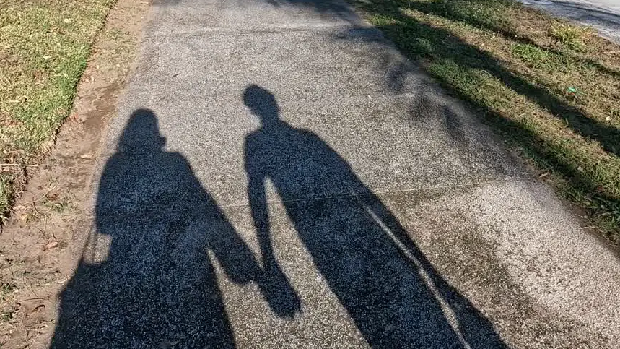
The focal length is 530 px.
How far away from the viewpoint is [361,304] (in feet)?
9.78

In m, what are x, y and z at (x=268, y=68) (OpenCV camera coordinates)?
(-0.50, -1.26, 6.43)

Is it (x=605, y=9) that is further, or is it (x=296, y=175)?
(x=605, y=9)

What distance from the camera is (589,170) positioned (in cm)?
436

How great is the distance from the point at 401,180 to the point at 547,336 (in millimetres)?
1681

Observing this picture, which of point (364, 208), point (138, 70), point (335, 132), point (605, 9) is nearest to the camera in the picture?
point (364, 208)

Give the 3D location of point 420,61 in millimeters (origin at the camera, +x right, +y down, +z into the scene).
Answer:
(1341, -1372, 6749)

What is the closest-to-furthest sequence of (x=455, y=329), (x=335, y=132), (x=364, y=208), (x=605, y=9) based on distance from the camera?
(x=455, y=329) → (x=364, y=208) → (x=335, y=132) → (x=605, y=9)

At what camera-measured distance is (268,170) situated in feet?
14.1

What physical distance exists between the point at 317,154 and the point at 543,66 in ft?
11.2

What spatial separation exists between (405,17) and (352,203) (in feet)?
17.9

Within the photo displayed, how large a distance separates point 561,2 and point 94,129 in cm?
824

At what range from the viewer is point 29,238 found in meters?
3.36

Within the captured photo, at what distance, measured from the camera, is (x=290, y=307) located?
295 centimetres

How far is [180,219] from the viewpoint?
3631mm

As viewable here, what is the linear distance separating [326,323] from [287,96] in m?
3.28

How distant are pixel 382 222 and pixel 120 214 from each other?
6.00ft

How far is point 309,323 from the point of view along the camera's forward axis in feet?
9.33

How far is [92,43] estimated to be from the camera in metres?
6.91

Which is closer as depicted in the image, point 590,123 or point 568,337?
point 568,337

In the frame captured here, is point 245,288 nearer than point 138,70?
Yes

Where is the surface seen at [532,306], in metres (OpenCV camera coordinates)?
(1.24, 0.74, 3.04)

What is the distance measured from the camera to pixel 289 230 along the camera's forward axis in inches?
141
